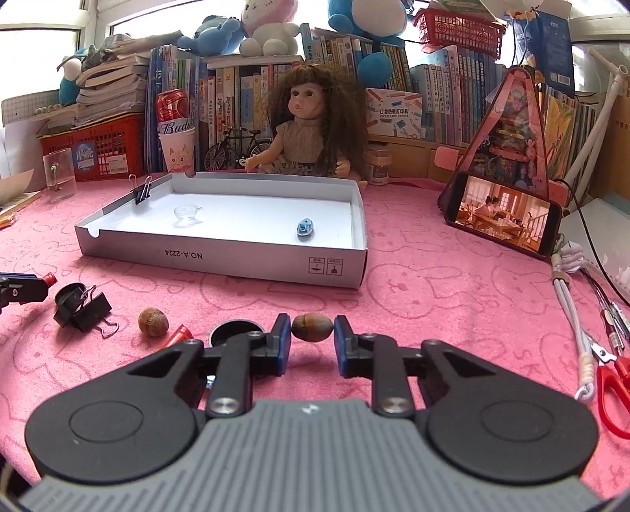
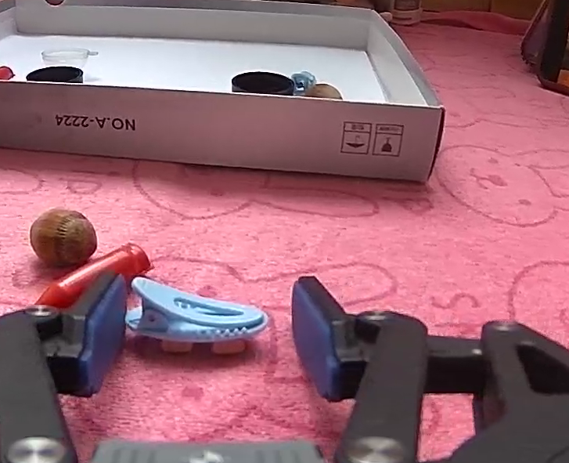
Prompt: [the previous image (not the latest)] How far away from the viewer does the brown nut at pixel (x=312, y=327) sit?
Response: roughly 5.6 in

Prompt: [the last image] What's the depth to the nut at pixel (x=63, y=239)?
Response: roughly 7.0 in

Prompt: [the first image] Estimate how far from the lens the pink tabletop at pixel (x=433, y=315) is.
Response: roughly 8.2 in

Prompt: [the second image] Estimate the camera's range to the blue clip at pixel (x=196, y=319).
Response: roughly 6.2 in

